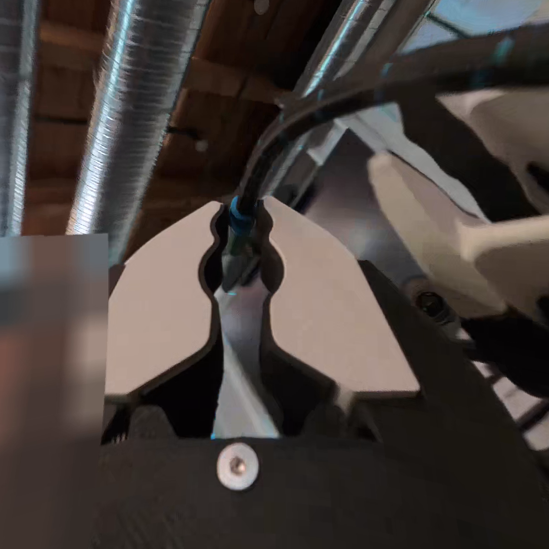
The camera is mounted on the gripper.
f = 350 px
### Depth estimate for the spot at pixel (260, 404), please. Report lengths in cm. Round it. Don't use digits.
two hundred ninety-three centimetres

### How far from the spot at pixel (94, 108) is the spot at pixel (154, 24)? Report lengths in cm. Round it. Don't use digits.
fifty-nine centimetres

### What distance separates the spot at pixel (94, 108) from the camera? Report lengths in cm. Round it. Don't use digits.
one hundred seventy-seven centimetres

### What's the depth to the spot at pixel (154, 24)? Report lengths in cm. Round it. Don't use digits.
one hundred forty-eight centimetres

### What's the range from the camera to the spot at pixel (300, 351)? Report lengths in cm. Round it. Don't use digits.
seven centimetres

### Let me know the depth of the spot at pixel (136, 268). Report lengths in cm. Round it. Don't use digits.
nine centimetres

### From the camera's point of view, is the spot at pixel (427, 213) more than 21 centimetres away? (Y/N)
N

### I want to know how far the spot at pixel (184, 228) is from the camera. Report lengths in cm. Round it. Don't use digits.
eleven centimetres

